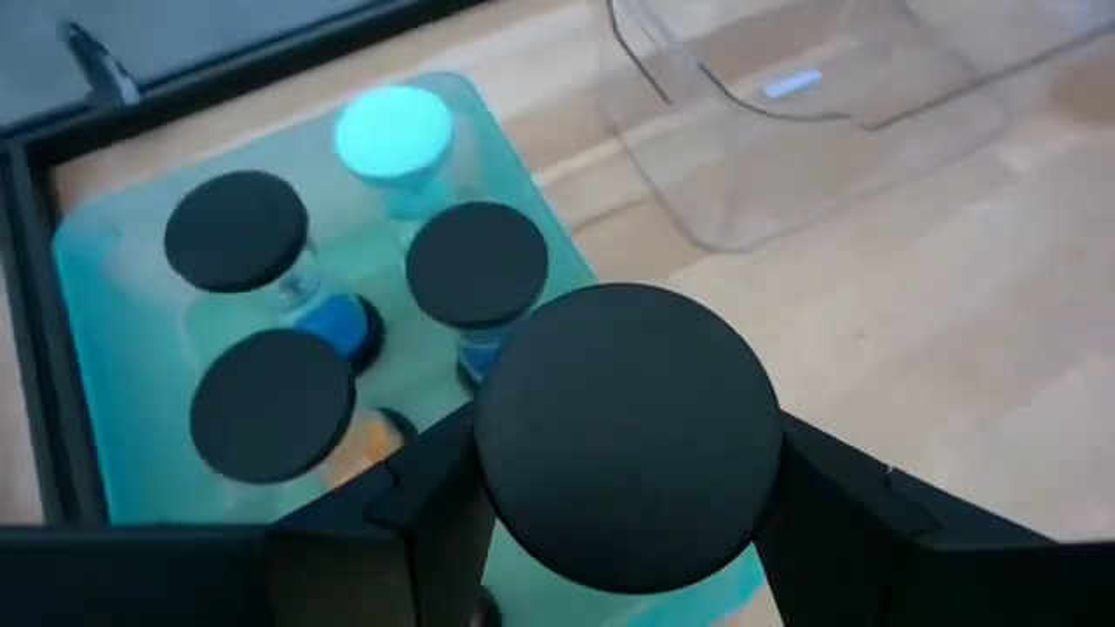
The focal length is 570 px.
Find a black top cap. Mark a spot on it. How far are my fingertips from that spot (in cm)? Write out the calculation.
Where the fingertips would meet: pixel (614, 417), depth ≈ 11.0 cm
Black top cap: pixel (629, 424), depth ≈ 7.7 cm
Ahead = object depth − fingertip depth = 7.7 − 11.0 = -3.3 cm
Right of the fingertips ≈ -0.1 cm
Down from the fingertips ≈ -0.5 cm
Total distance = √(ahead² + right² + down²) = √((-3.3)² + (-0.1)² + (-0.5)²) = 3.3 cm
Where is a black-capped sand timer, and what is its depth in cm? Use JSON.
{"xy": [237, 244], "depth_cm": 18.7}
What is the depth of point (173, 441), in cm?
25.2
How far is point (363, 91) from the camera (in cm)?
35.3
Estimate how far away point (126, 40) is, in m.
0.358
